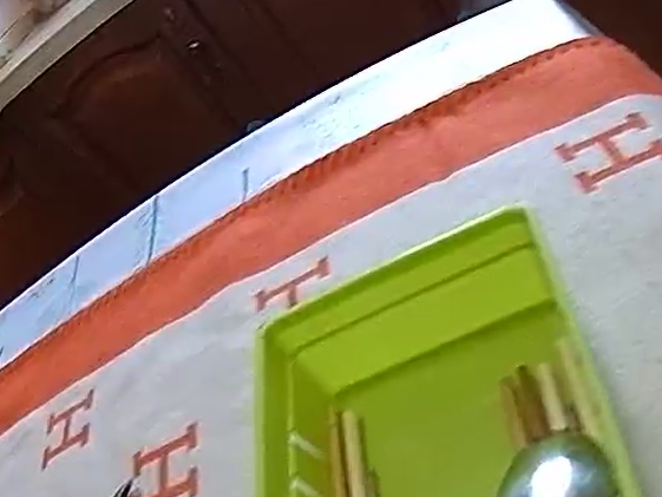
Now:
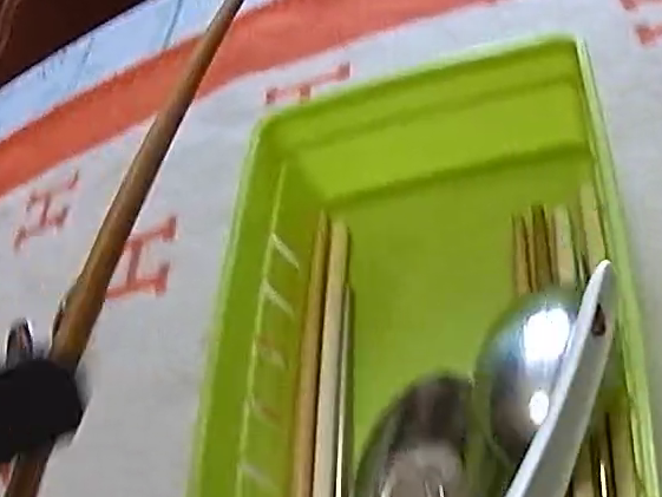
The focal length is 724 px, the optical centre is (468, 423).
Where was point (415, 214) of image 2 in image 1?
[414, 391]
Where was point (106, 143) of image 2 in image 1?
[113, 360]
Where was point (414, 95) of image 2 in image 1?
[393, 284]
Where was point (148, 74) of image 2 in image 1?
[139, 290]
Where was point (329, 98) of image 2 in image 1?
[317, 298]
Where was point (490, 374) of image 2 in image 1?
out of view
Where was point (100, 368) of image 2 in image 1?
out of view
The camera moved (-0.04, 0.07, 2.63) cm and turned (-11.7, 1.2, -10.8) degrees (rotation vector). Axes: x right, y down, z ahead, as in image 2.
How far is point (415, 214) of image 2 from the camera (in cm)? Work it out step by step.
Match in image 1: (414, 391)
Lens distortion: too large to triangulate
Depth by eye ≈ 25.2 cm
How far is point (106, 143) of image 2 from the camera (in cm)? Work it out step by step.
Match in image 1: (113, 360)
Lens distortion: too large to triangulate
Depth by eye ≈ 35.9 cm
